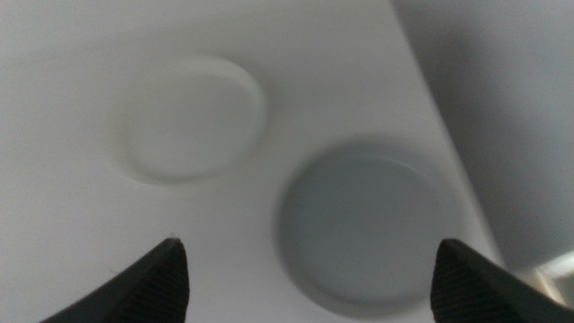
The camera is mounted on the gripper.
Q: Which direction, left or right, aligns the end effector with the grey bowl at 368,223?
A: right
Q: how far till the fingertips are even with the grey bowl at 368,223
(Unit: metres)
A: 0.269
